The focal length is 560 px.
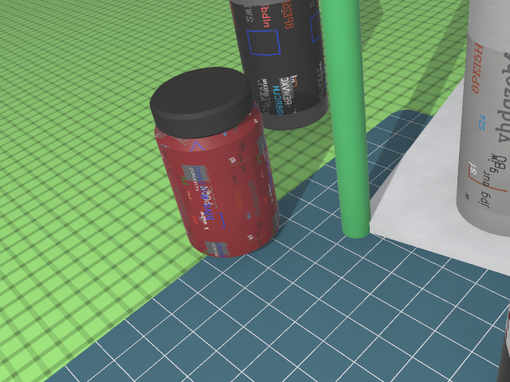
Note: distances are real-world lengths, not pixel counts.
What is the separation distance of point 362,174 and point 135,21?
51.4 centimetres

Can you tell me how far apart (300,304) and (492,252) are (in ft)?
0.356

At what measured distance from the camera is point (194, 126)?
0.285 metres

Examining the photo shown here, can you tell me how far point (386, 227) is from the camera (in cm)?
33.3

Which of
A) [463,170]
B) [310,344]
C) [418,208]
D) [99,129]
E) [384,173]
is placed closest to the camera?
[310,344]

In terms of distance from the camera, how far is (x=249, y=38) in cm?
41.5

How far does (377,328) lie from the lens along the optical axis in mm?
288

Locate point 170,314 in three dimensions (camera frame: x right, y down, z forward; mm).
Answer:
(-49, 71, 318)

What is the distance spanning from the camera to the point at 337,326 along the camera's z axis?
29.3 cm

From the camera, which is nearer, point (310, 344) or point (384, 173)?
point (310, 344)

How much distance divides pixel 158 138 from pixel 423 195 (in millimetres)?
168

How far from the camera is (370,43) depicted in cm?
55.8

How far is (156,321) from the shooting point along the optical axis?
31.6 cm

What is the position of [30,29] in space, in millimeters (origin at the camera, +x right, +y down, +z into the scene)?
(-311, -224, 772)

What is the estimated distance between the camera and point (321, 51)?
1.431ft

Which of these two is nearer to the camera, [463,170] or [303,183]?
[463,170]

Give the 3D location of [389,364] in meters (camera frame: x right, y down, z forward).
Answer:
(0.065, 0.084, 0.270)

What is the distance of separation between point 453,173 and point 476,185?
58 millimetres

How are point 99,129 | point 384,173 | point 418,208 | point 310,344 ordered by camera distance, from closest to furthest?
point 310,344, point 418,208, point 384,173, point 99,129

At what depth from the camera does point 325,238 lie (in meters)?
0.346

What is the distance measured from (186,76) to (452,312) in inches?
7.61

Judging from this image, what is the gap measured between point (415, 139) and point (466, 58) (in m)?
0.137

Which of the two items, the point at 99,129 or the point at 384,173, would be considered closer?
the point at 384,173
